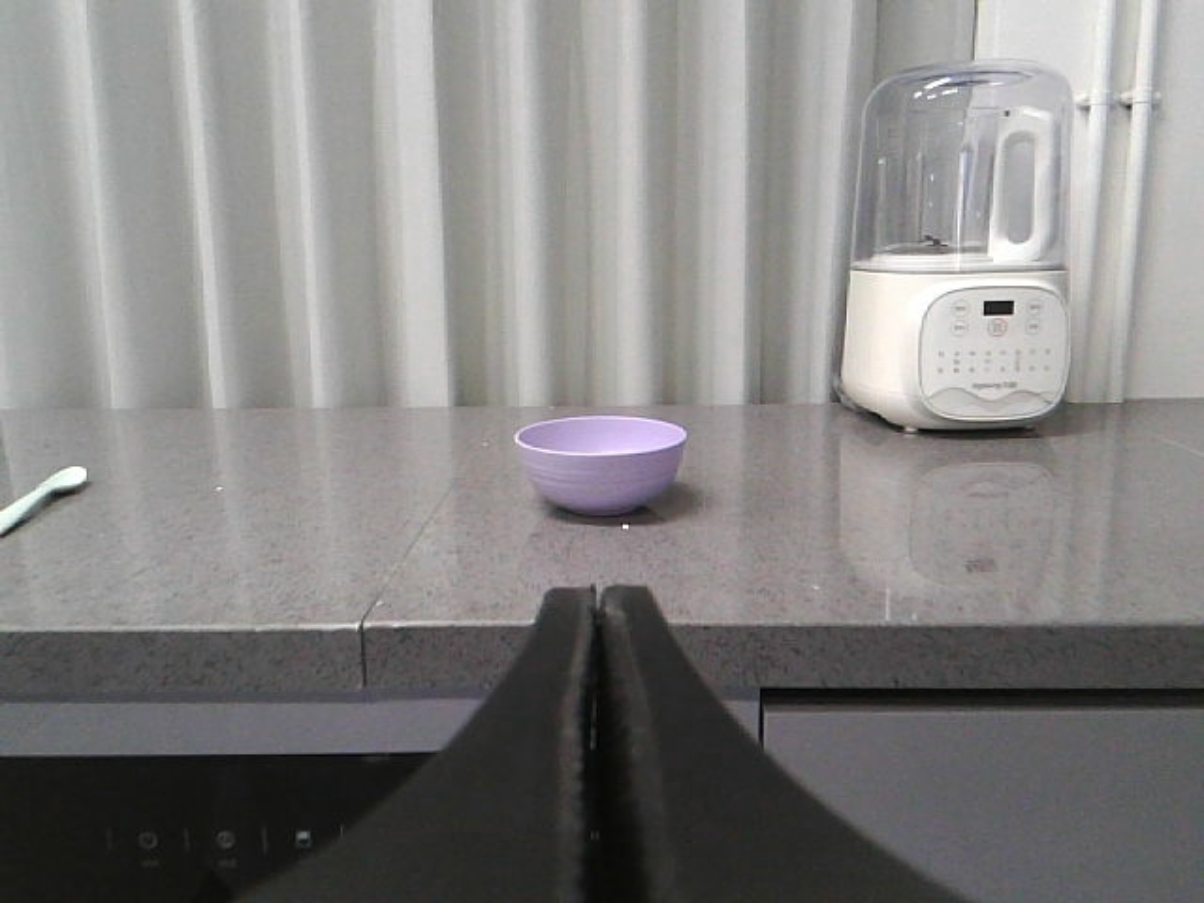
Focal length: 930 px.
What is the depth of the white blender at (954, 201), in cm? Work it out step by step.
True size ≈ 35.9 cm
Endpoints: (953, 428), (956, 65)
Size in the image = √((956 − 953)² + (428 − 65)²) = 363 px
Depth = focal length × true size ÷ size in the image = 930 × 35.9 ÷ 363 = 92.0 cm
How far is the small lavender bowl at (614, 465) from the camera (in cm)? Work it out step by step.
True size ≈ 11.4 cm
Endpoints: (523, 465), (678, 465)
Size in the image = 678 − 523 = 155 px
Depth = focal length × true size ÷ size in the image = 930 × 11.4 ÷ 155 = 68.4 cm
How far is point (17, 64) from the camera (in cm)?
111.5
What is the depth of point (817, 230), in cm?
112.3
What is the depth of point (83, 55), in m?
1.08
